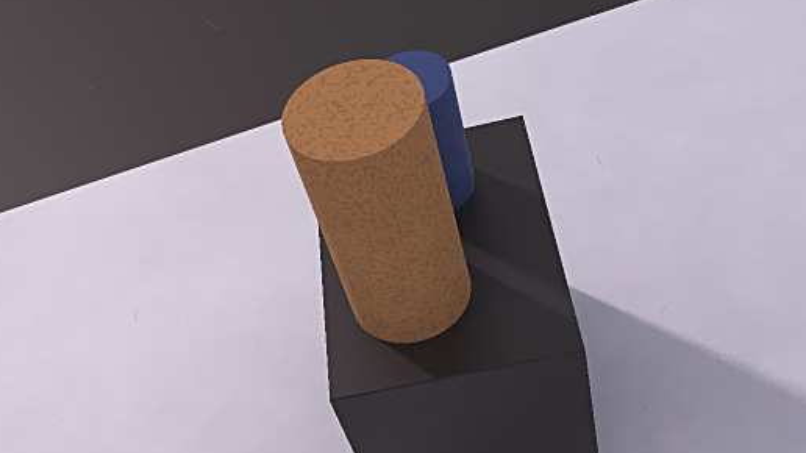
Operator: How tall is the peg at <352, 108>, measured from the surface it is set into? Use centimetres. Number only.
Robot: 7
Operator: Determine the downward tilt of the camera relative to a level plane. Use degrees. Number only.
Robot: 47
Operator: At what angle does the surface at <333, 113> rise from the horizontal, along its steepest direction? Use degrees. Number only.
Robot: 0
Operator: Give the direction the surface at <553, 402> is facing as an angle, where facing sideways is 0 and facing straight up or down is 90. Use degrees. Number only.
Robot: 0
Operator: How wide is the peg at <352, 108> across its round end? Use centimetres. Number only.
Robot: 3
